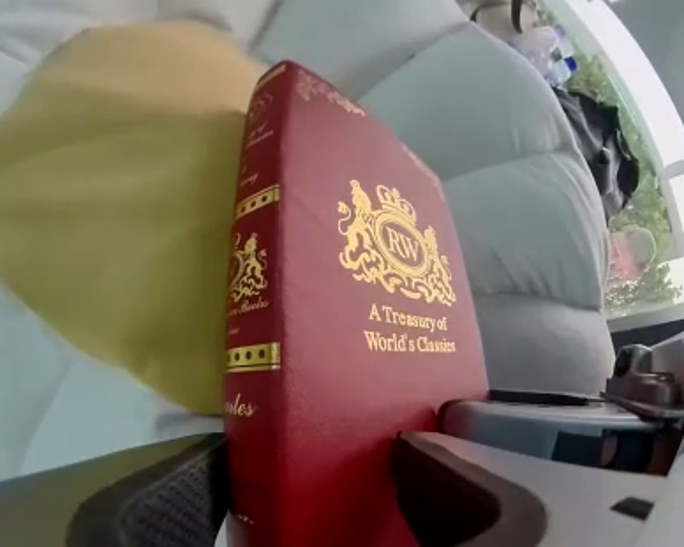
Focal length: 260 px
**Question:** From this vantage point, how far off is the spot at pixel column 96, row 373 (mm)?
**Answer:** About 107 millimeters.

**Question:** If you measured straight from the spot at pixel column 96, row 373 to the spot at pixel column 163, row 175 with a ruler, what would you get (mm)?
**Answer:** Approximately 117 millimeters.

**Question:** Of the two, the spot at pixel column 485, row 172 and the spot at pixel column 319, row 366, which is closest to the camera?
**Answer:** Looks like the spot at pixel column 319, row 366.

